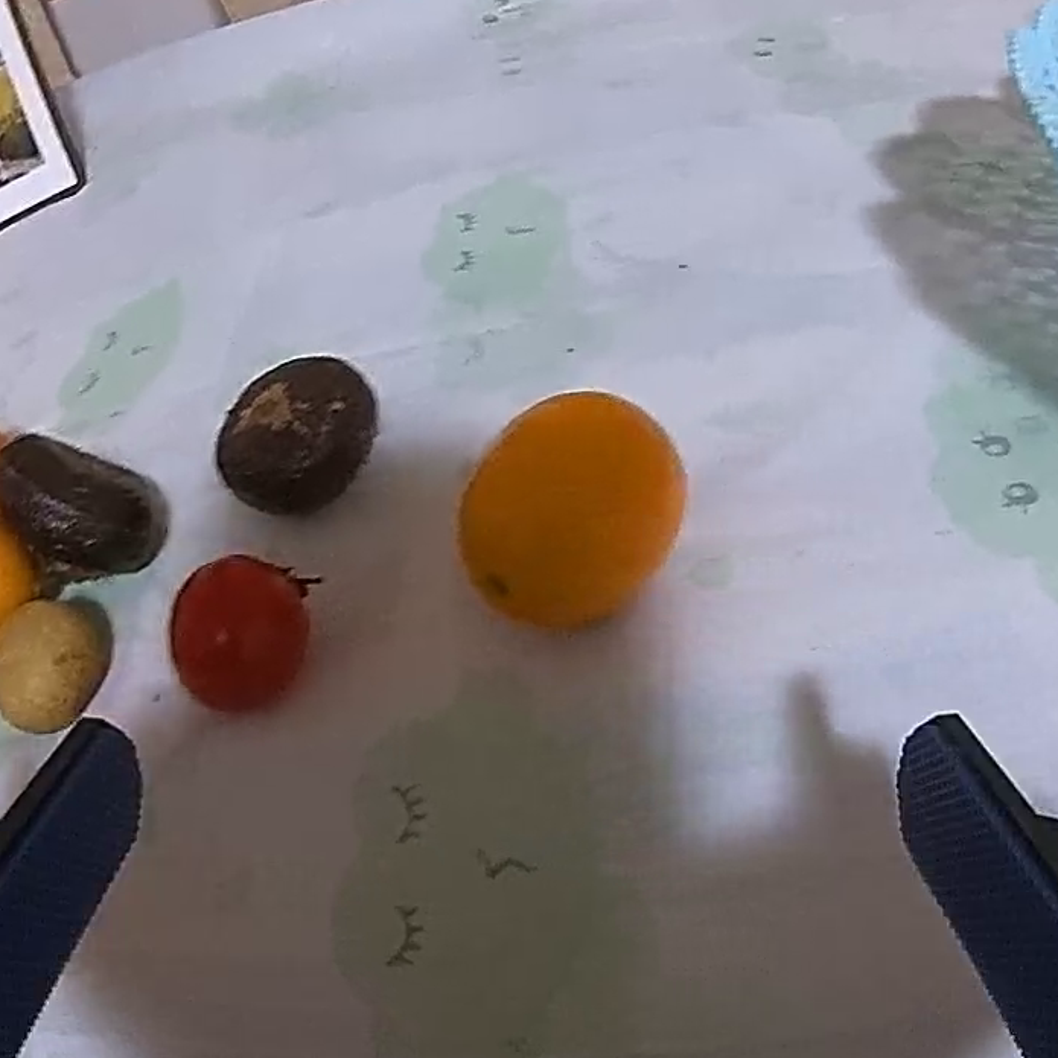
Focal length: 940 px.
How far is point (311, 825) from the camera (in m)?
0.151
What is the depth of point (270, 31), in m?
0.446
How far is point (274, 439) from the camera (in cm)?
19.7
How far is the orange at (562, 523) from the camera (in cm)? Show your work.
Real size ≈ 4.2 cm
Opposite edges: (498, 610), (645, 413)
Size in pixels = √((645 − 498)² + (610 − 413)²) = 246 px
Depth = focal length × real size / size in pixels = 940 × 4.2 / 246 = 16.0 cm
